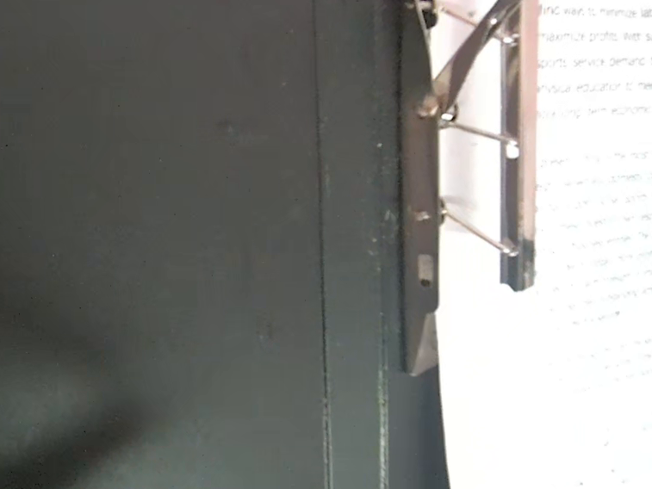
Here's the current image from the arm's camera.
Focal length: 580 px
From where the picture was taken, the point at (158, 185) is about 10.7 cm away.
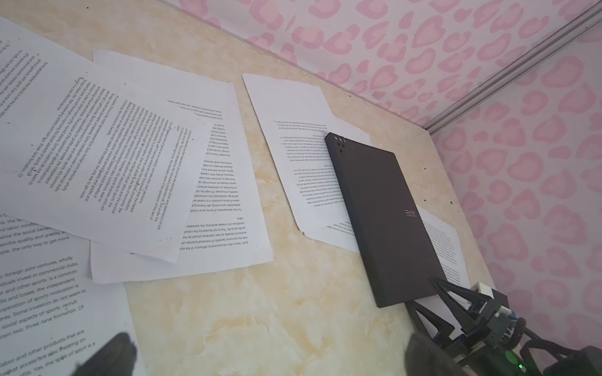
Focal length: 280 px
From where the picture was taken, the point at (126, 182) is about 30.3 cm away.
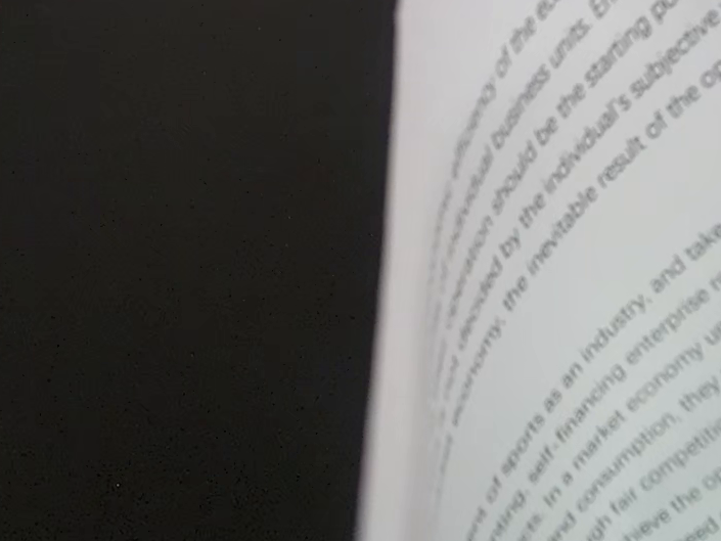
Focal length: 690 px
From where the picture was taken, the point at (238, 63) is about 11.1 cm away.
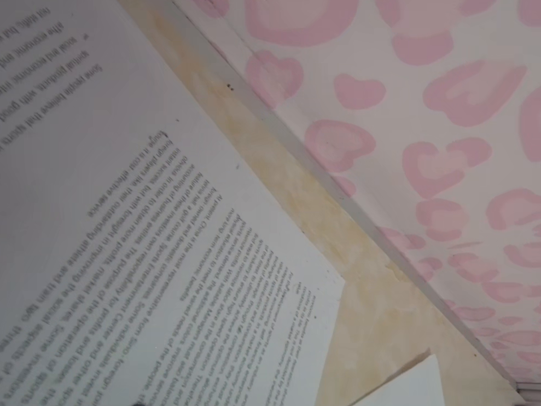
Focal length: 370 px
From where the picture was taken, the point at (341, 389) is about 26.4 cm away.
